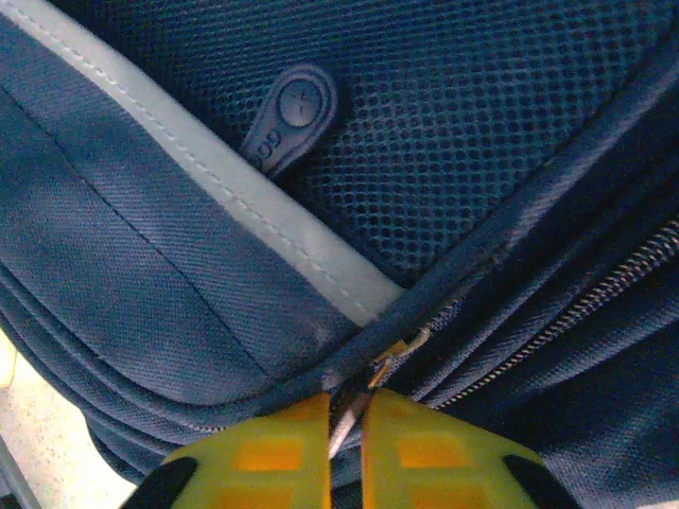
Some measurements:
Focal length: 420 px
Measured point to point, the surface at (49,231) and the surface at (254,221) are 5.8 centimeters apart.
Looking at the surface at (569,366) and the surface at (604,71), what sits nearer the lens is the surface at (604,71).
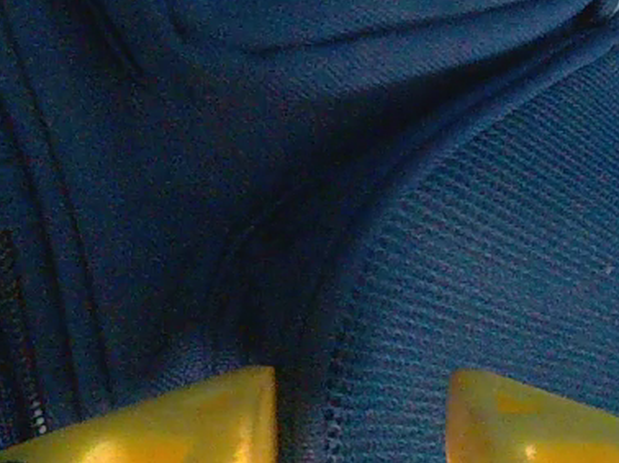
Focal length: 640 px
Measured point to point, the surface at (451,252) and the surface at (488,342) are 2.6 centimeters apart.
Looking at the surface at (616,89) and the surface at (203,223), what sits nearer the lens is the surface at (203,223).
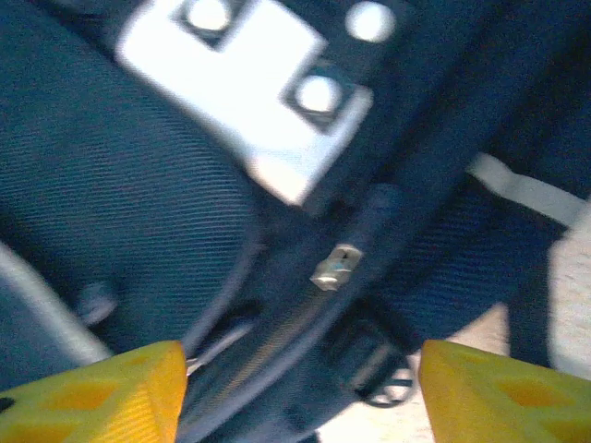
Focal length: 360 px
Measured point to point, the surface at (262,255) and the surface at (278,102) are 6.4 centimeters apart.
